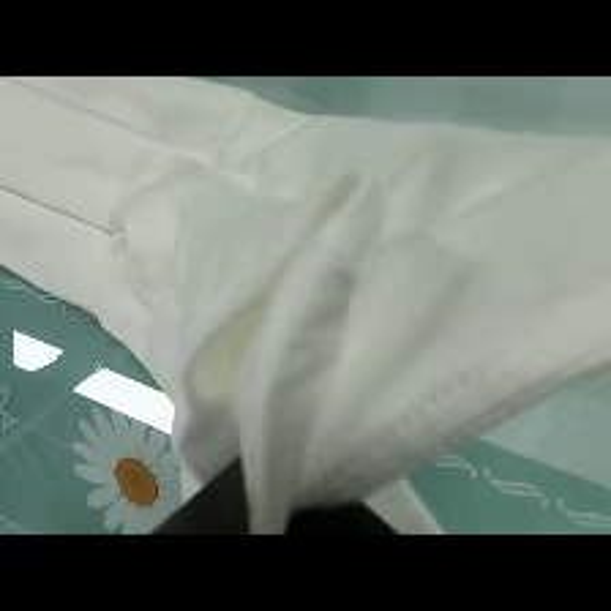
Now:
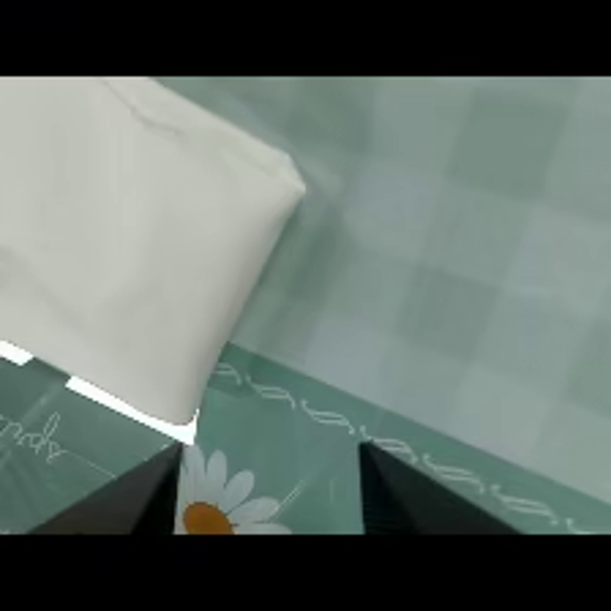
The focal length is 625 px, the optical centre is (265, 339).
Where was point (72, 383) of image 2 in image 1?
[15, 352]
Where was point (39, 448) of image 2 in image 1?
out of view
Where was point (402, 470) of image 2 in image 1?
on the gripper
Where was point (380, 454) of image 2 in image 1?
on the gripper
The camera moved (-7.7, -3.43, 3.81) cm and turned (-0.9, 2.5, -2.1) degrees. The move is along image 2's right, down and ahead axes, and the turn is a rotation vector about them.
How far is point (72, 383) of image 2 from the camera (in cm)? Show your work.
Match in image 1: (15, 352)
Lens distortion: small
With the camera's turn undone = (15, 352) rotated by (0.9, -2.5, 2.1) degrees = (-17, 332)
Shift in x = -17 - 72 = -89 px
Pixels from centre = -17 - 265 = -282 px
Depth = (focal length × move right - pixels from centre × move ahead) / shift = (625 × (-7.7) - (-282) × 3.81) / (-89) = (-4812.5 - (-1074.42)) / (-89) = -3738.08 / (-89) = 42.0 cm
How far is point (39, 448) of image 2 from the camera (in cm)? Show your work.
Match in image 1: out of view, so can't triangulate
Depth by eye ≈ 45.7 cm
